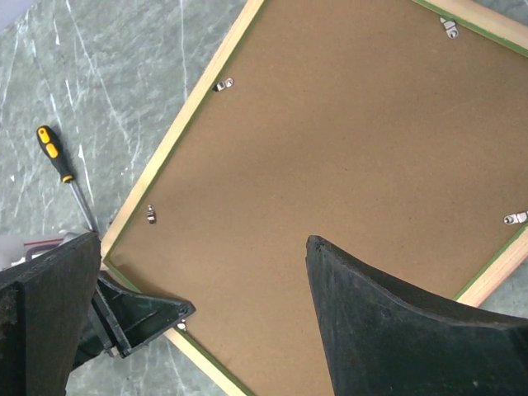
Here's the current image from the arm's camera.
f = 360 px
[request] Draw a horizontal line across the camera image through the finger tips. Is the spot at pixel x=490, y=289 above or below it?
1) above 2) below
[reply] 2)
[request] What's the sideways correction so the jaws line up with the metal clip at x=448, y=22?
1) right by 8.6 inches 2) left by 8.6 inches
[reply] 1)
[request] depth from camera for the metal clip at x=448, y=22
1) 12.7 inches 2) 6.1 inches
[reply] 1)
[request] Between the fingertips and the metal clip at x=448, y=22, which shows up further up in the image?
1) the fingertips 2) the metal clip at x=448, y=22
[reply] 2)
